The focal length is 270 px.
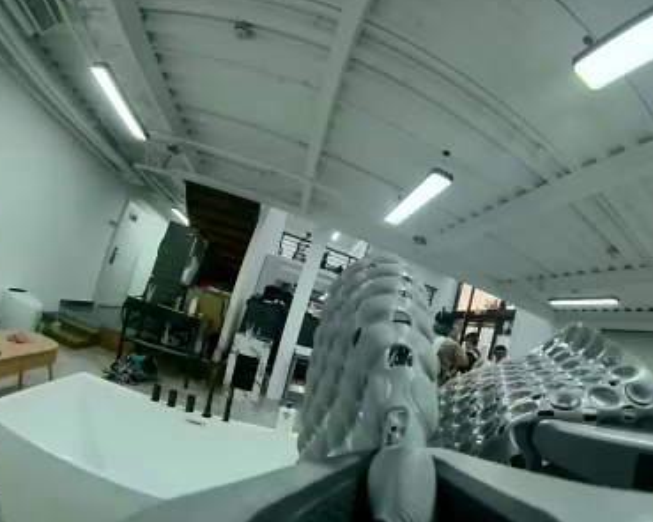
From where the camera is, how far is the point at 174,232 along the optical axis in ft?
12.90

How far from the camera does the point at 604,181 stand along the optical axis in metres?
1.25

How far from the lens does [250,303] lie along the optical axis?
389.3cm

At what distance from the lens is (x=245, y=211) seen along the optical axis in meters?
4.53

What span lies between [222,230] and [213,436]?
408.0cm

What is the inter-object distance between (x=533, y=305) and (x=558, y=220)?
308.3cm

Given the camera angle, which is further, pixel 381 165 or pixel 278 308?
pixel 278 308

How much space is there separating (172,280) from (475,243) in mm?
4242

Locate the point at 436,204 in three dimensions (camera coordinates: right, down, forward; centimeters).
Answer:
(121.2, -68.5, 290.2)

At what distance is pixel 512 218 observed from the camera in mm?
2182

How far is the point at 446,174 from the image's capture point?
1955mm

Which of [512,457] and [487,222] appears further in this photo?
[487,222]

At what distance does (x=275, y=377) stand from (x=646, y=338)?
6.26 meters

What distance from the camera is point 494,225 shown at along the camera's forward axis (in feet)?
7.95

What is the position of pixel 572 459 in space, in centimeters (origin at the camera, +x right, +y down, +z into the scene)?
(12.3, 9.9, 7.4)

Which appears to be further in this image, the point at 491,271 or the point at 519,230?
the point at 491,271

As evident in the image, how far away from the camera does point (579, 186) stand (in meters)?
1.45

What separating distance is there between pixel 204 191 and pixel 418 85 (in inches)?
144.89

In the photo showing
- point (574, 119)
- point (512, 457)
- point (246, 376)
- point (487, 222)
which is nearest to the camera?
point (512, 457)

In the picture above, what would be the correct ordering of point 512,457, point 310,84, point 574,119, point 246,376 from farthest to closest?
point 246,376 → point 310,84 → point 574,119 → point 512,457

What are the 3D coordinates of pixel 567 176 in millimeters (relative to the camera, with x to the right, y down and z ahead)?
(1803, -785, 1573)

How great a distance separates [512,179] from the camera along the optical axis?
1.98 meters

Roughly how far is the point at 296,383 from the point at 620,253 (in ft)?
14.76
